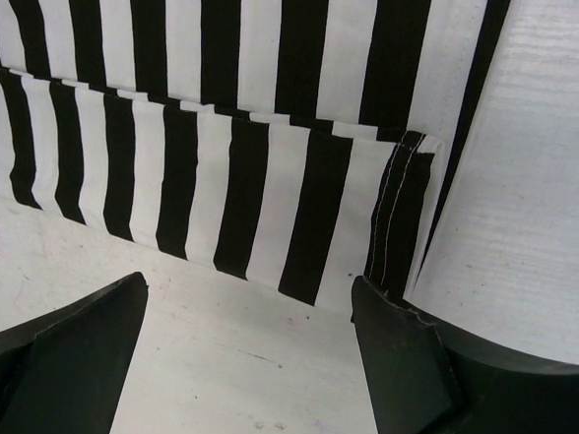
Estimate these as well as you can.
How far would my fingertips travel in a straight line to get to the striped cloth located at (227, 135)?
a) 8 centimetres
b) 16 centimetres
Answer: a
